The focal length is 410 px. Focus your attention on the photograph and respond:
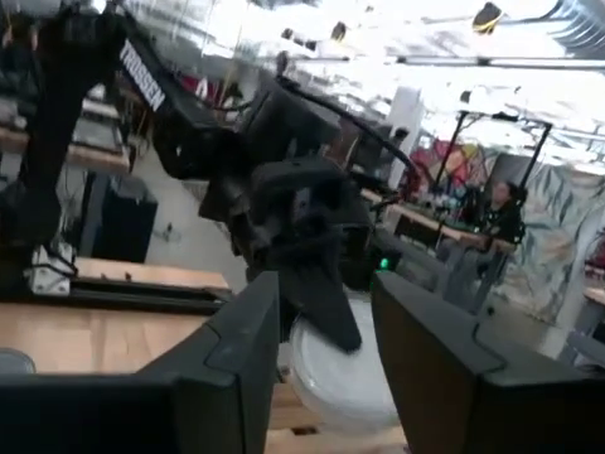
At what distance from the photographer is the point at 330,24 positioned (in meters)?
5.189

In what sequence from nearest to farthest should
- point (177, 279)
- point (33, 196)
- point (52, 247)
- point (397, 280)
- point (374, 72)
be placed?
point (397, 280), point (33, 196), point (52, 247), point (177, 279), point (374, 72)

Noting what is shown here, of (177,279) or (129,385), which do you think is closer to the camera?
(129,385)

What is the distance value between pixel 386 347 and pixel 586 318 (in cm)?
316.9

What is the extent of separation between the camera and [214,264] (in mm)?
3252

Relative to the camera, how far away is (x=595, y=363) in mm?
2533

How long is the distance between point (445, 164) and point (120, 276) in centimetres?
396.8

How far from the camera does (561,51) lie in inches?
157.20

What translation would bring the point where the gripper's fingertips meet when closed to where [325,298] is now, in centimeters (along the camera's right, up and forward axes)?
(1.2, -3.1, 17.7)

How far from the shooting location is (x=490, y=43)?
438.1 cm

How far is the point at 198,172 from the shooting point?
37.8 centimetres

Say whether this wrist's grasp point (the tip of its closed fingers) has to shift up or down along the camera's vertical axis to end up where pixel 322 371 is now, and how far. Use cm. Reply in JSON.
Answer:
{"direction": "down", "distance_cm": 7.2}

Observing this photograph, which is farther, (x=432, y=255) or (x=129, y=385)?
(x=432, y=255)

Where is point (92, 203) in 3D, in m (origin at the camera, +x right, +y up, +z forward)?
(-1.144, 0.127, 2.164)

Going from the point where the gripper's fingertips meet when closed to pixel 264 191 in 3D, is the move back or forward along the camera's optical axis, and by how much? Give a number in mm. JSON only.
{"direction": "forward", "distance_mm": 181}

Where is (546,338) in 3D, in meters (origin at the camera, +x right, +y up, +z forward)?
(2.323, -1.065, 4.033)

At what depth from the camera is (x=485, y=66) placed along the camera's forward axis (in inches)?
177.54

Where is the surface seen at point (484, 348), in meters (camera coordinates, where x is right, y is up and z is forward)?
(0.029, -0.020, 0.067)

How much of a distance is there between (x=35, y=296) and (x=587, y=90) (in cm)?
522.5

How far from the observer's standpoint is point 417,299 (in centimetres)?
8.6

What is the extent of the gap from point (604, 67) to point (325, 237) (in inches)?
173.47

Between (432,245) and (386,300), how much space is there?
12.011 ft

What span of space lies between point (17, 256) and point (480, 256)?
3503 millimetres

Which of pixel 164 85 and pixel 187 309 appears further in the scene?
pixel 187 309

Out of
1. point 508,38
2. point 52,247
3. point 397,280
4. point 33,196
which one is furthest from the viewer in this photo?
point 508,38

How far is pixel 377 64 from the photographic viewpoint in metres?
5.205

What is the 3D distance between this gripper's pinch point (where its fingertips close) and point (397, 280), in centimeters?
2.2
